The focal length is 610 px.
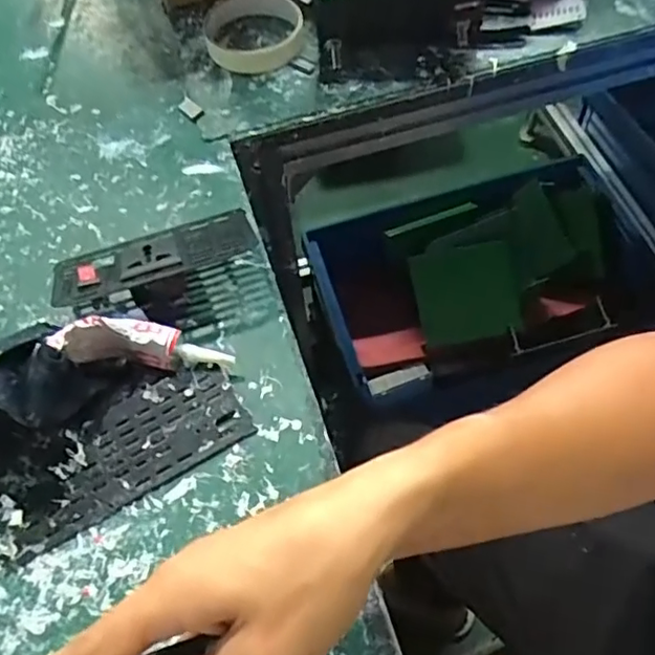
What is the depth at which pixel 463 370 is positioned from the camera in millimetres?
1007

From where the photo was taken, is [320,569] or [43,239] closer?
[320,569]

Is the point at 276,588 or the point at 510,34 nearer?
the point at 276,588

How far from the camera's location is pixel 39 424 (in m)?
0.341

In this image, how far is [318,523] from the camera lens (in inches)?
9.10

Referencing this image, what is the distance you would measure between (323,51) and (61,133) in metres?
0.225

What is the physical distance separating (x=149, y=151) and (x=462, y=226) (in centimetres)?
67.1

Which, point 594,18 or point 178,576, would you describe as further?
point 594,18

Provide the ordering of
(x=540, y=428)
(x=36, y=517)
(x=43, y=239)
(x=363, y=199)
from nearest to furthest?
(x=540, y=428) < (x=36, y=517) < (x=43, y=239) < (x=363, y=199)

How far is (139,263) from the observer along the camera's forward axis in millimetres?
391

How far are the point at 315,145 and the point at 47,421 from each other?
315 millimetres

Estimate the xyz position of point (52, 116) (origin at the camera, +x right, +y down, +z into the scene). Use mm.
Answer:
(-226, -173, 515)

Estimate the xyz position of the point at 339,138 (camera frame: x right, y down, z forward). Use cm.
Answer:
(1.0, -15.9, 53.0)

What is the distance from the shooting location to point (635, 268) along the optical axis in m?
1.065

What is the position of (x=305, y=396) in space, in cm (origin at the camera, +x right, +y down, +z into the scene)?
(-1.4, 4.3, 38.2)

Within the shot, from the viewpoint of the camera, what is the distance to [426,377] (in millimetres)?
998

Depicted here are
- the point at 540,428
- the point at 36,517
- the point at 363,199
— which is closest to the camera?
the point at 540,428

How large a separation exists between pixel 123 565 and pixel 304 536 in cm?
15.3

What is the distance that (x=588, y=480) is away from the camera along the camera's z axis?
30.7 cm

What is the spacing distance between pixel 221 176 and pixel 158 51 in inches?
6.61

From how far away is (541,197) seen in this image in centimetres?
104.8

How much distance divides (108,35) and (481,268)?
0.691 meters

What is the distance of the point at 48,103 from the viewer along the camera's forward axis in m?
0.524
